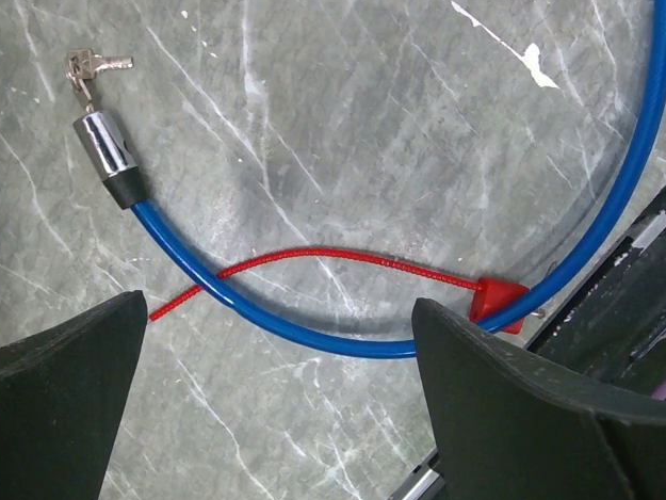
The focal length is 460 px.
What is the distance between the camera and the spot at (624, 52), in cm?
Roughly 30.3 cm from the viewpoint.

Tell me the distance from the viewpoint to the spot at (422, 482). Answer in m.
That's 0.368 m.

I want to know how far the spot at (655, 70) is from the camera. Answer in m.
Roughly 0.297 m.

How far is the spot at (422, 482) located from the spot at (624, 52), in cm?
It's about 33.5 cm.

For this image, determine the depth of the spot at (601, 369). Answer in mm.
Looks like 352 mm.

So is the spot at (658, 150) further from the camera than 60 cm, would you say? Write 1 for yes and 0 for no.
0

